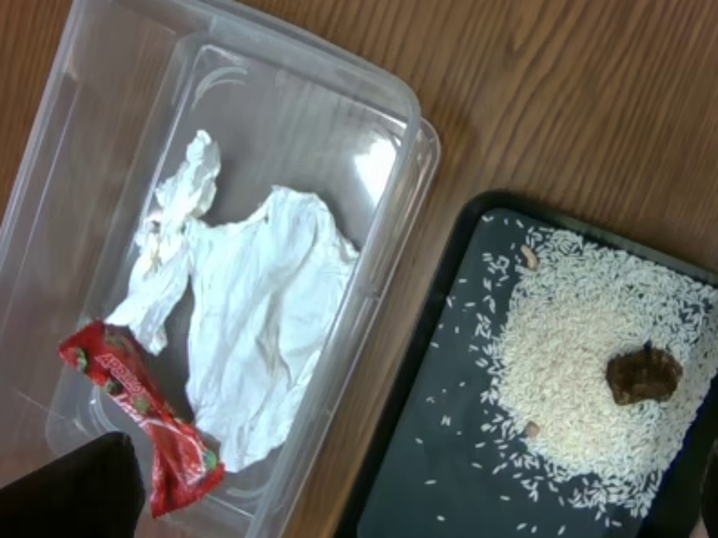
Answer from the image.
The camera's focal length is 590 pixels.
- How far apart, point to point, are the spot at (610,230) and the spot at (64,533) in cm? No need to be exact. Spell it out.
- thirty-three centimetres
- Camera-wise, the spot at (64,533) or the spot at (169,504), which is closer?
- the spot at (64,533)
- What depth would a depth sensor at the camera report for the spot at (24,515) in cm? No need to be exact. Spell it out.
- seven centimetres
